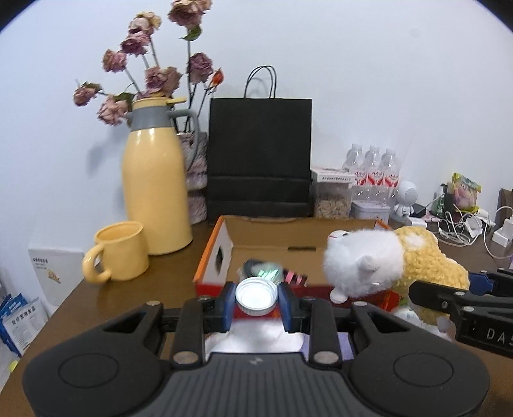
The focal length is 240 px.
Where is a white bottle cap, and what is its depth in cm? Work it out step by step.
Pixel: (256, 296)
Opposite edges: (256, 277), (256, 316)
Size in pixels = 316 - 277 = 39 px
Real size ~ 2.5 cm
Distance = focal length * real size / size in pixels = 240 * 2.5 / 39 = 15.4 cm
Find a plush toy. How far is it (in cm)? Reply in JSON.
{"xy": [384, 263], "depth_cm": 15.8}
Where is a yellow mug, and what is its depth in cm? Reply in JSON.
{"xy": [116, 251], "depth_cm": 34.6}
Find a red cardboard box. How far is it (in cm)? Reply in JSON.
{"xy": [212, 256], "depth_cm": 33.7}
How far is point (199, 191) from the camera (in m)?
0.604
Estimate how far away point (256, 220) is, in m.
0.465
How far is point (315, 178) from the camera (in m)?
0.532
